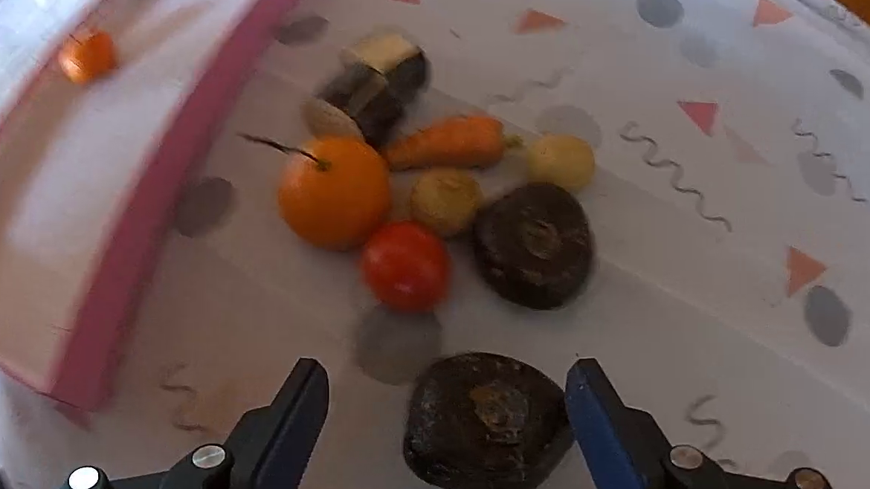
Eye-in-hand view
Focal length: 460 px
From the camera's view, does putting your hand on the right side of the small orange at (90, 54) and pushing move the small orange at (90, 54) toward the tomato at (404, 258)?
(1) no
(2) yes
1
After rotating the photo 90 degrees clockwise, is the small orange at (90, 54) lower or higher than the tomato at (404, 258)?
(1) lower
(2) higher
2
